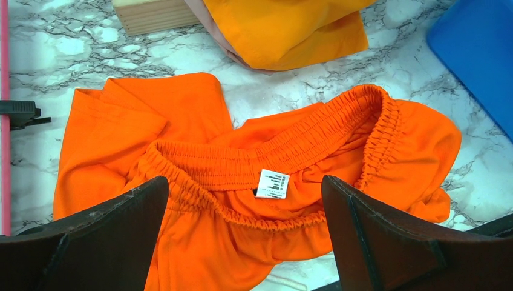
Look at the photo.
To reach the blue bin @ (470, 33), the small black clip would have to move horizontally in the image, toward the right.
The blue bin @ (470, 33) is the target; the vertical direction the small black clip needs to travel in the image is up.
